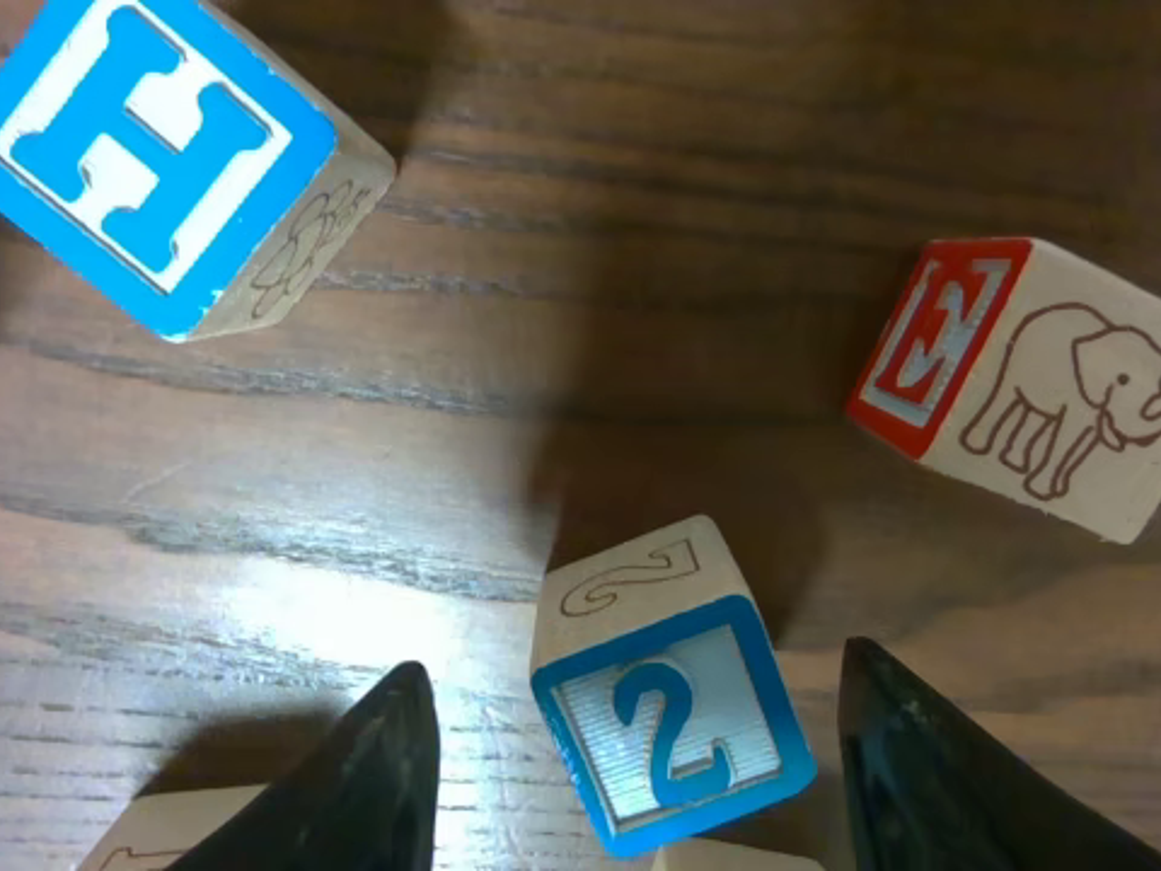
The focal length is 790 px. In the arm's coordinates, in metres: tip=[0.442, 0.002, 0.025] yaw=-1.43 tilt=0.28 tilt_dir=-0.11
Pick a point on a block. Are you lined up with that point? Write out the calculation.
Block: at (1046, 378)
Where the gripper would land: (613, 710)
Offset right in the image ≈ 0.050 m
Offset up in the image ≈ 0.041 m
Image right, in the arm's axes = (cos(yaw), sin(yaw)) = (cos(-1.43), sin(-1.43)) = (0.140, -0.990)
Image up, in the arm's axes = (-sin(yaw), cos(yaw)) = (0.990, 0.140)
Move = offset right * image right + offset up * image up = 0.050 * (0.140, -0.990) + 0.041 * (0.990, 0.140) = (0.048, -0.044) m
Goal = tip + move = (0.442, 0.002) + (0.048, -0.044) = (0.490, -0.042) m
Distance to move = sqrt(0.048^2 + (-0.044)^2) = 0.065 m
Lined up (within 0.02 m)? 0.065 >= 0.02, so no
